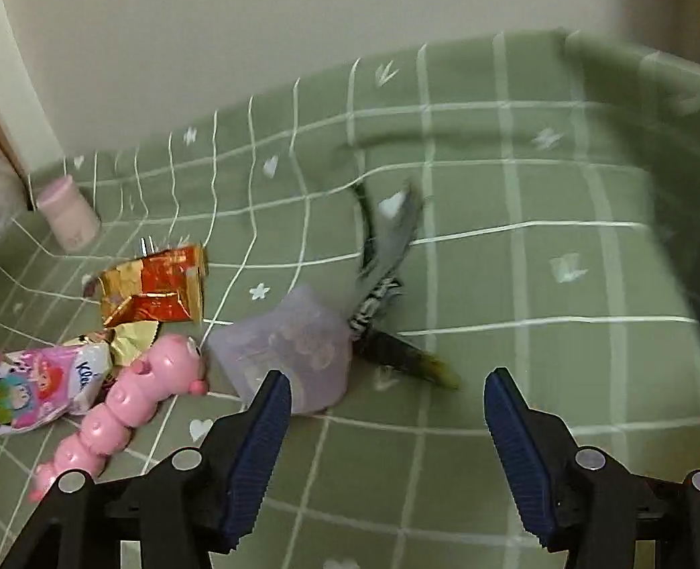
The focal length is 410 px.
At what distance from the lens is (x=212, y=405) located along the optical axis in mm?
218

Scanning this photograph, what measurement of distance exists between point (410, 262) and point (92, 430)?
20.0 centimetres

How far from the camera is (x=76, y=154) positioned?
0.41 m

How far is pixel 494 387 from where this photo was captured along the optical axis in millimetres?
102

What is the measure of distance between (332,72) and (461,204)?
12.8 centimetres

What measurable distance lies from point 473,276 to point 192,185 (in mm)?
255

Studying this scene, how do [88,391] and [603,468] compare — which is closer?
[603,468]

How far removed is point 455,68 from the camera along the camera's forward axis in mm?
214

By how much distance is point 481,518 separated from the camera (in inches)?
5.87

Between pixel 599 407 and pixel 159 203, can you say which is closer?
pixel 599 407

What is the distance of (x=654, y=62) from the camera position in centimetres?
14.2

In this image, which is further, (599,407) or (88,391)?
(88,391)

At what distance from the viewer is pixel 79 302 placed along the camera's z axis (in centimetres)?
30.7

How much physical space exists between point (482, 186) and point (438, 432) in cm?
12.9

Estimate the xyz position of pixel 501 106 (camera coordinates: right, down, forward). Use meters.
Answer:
(0.087, -0.104, 0.216)

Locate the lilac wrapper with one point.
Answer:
(292, 353)

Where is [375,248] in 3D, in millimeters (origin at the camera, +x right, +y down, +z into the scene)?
(14, -21, 238)

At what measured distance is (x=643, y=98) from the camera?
0.533 feet
